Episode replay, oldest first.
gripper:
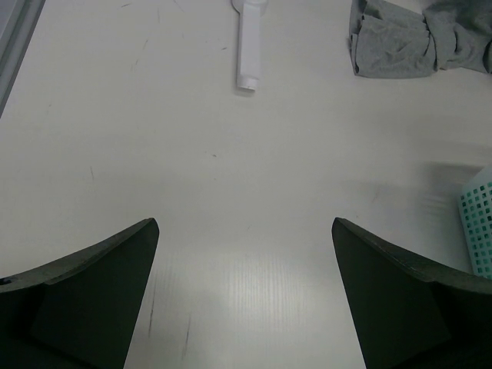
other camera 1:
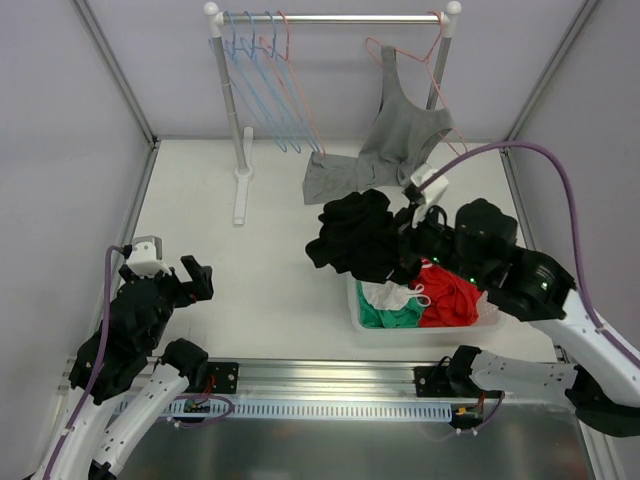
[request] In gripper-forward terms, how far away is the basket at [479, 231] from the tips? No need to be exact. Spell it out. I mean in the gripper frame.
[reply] One hundred thirty-one millimetres
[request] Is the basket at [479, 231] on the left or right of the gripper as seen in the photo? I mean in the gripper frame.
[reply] Right
